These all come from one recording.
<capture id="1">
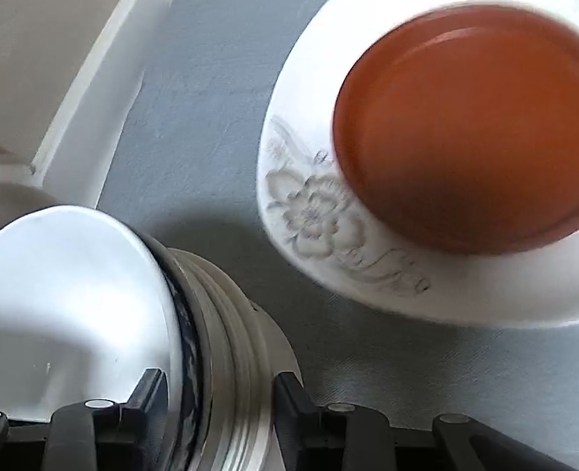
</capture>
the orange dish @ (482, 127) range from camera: 24.1 cm
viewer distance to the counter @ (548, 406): 18.8 cm
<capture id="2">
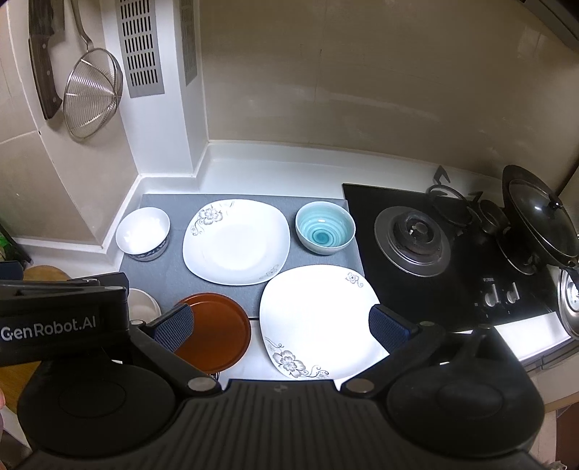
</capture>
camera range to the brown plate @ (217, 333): 41.8 cm
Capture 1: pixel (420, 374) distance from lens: 21.7 cm
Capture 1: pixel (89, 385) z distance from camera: 17.5 cm
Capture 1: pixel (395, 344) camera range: 22.7 cm
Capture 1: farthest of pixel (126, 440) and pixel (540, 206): pixel (540, 206)
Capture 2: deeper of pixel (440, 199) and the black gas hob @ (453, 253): pixel (440, 199)
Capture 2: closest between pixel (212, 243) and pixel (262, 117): pixel (212, 243)
